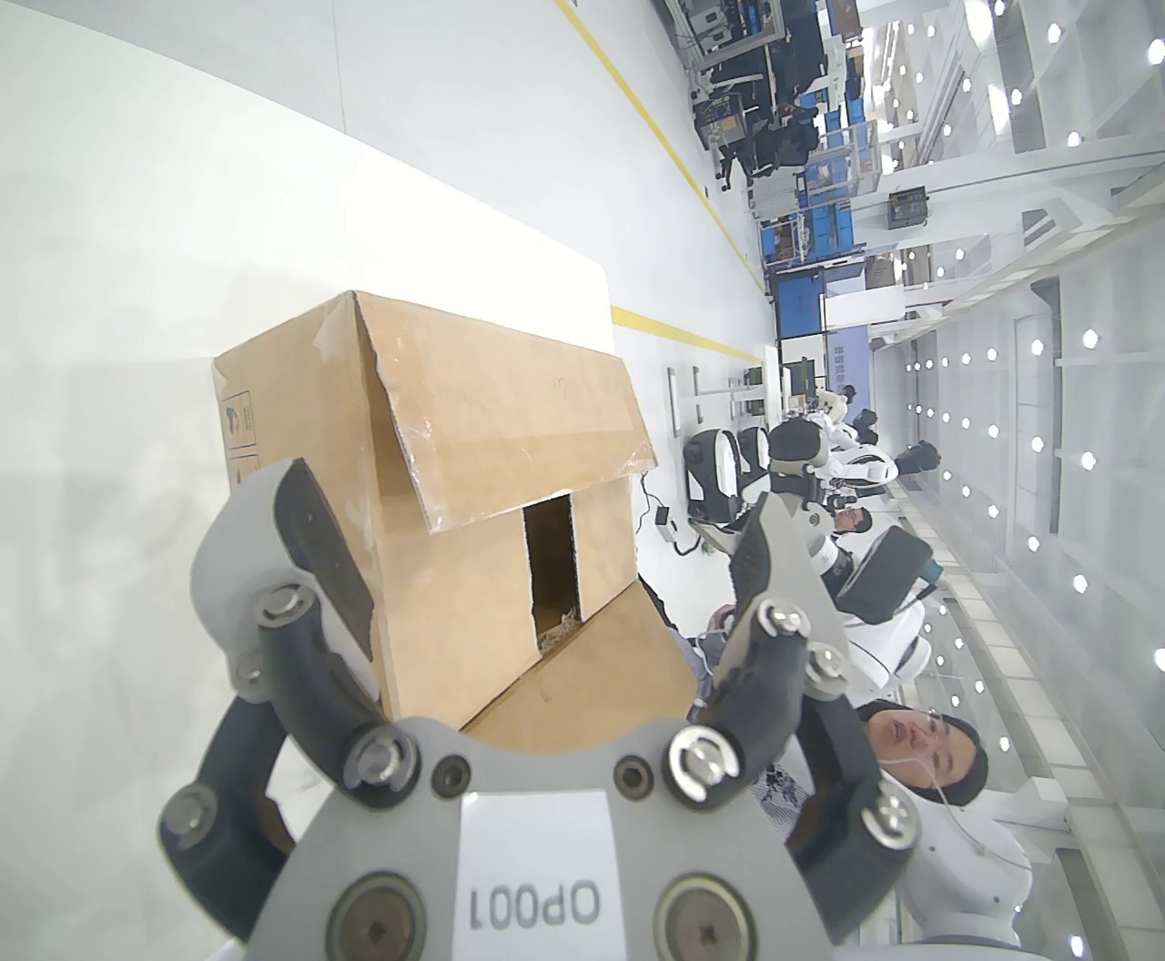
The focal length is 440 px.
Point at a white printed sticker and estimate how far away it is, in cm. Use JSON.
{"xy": [535, 859], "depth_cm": 5.2}
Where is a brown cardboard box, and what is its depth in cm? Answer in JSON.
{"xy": [471, 455], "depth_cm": 23.1}
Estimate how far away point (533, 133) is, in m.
1.754
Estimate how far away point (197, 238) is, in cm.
27.2
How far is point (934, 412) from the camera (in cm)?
653.7
